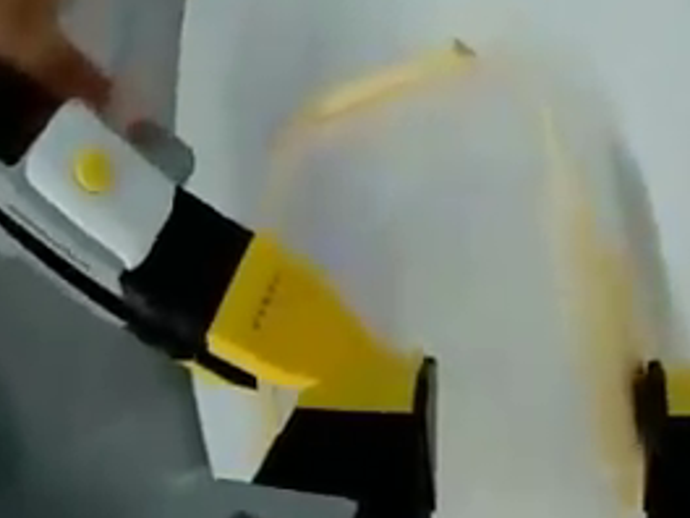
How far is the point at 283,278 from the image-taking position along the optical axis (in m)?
0.107

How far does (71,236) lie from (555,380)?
16.4cm

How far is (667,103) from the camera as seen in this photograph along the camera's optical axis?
0.530 ft

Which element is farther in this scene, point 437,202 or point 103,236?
point 437,202

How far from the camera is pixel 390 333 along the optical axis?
240mm

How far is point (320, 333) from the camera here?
108 millimetres

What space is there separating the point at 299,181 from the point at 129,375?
182mm

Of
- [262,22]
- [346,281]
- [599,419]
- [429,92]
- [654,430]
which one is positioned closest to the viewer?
[654,430]

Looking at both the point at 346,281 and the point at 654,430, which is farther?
the point at 346,281

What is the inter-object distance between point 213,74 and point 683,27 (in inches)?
11.32

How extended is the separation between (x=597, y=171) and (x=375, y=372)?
0.396ft

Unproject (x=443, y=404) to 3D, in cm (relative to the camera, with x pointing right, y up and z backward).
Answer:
(3.7, -6.1, -22.2)

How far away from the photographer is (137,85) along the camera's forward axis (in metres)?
0.395

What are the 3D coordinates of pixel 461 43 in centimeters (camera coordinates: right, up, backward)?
(4.8, 9.2, -21.9)

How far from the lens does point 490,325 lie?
0.208 meters

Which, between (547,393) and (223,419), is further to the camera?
(223,419)

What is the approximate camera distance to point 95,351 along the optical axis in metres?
0.335

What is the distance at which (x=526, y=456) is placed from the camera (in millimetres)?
198

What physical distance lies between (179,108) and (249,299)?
309 mm

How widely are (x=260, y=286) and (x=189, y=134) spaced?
0.930 feet

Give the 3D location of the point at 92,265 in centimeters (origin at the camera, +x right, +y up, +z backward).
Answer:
(-5.1, -0.4, -10.3)

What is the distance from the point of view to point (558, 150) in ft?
0.623

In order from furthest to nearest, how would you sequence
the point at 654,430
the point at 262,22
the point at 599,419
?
1. the point at 262,22
2. the point at 599,419
3. the point at 654,430
